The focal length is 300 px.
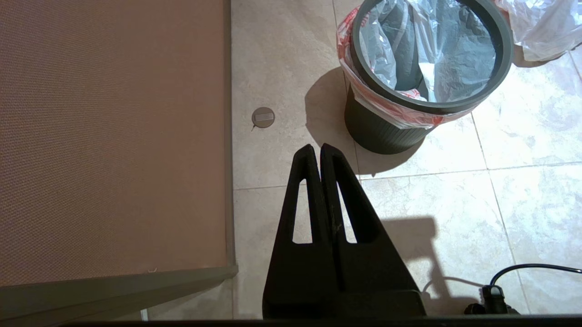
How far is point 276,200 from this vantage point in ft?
2.279

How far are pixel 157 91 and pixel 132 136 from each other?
84mm

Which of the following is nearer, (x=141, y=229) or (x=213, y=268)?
(x=141, y=229)

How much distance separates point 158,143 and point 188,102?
13.7 centimetres

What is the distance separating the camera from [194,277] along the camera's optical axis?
426 millimetres

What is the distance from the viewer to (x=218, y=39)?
0.690 m

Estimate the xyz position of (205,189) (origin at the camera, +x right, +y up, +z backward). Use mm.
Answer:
(-150, -35, -525)

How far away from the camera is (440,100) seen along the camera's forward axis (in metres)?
0.550

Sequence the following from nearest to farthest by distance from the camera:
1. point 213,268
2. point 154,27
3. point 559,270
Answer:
point 154,27 → point 213,268 → point 559,270

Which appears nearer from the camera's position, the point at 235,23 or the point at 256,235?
the point at 256,235

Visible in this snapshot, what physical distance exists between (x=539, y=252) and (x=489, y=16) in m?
0.503

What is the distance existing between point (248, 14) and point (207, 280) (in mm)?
752

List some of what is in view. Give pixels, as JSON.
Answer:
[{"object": "ring", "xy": [400, 99]}]

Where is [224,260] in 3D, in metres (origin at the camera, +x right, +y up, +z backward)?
(-0.133, -0.188, -0.604)

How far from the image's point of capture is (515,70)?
2.468ft

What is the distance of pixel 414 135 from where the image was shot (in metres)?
0.594

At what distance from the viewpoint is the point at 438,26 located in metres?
0.534

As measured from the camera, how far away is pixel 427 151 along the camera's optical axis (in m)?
0.704
